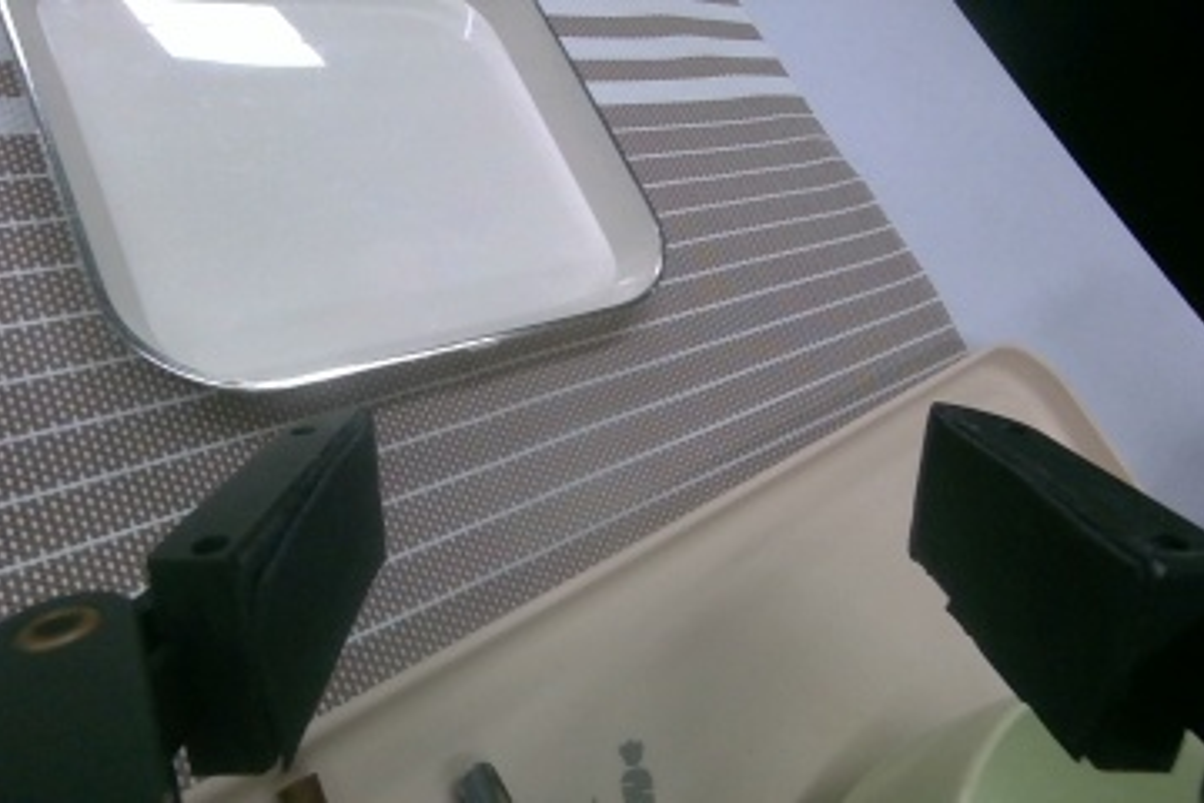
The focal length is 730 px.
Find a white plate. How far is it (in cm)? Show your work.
Location: (359, 202)
Opposite edges: (71, 194), (640, 194)
Size in the image = 640 - 71 = 569 px
True size ≈ 15.4 cm
Distance from the camera = focal length * true size / size in the image = 730 * 15.4 / 569 = 19.8 cm
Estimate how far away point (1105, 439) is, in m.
0.30
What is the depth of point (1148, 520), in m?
0.07
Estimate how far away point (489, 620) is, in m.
0.17
